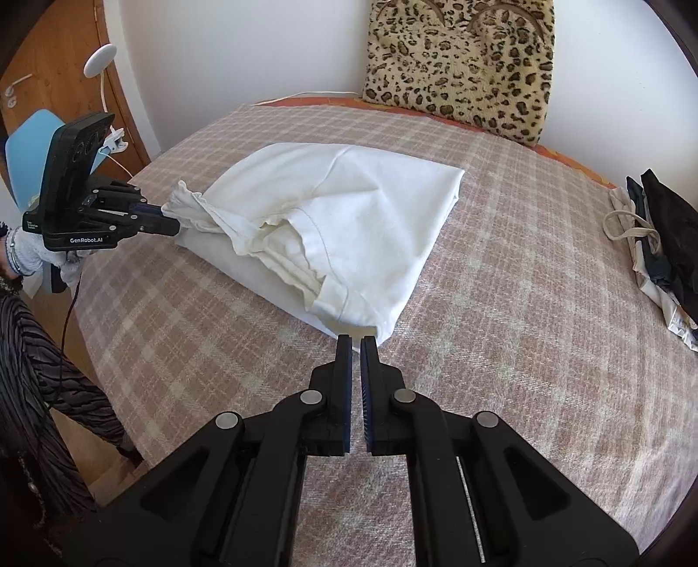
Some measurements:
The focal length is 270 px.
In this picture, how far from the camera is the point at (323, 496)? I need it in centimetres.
11.9
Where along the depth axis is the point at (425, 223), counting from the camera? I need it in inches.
7.9
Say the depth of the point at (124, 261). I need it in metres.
0.254
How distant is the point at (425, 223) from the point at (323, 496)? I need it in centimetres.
20.3
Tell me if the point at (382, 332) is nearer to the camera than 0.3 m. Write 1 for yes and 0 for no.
1
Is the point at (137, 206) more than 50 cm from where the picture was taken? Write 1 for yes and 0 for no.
0
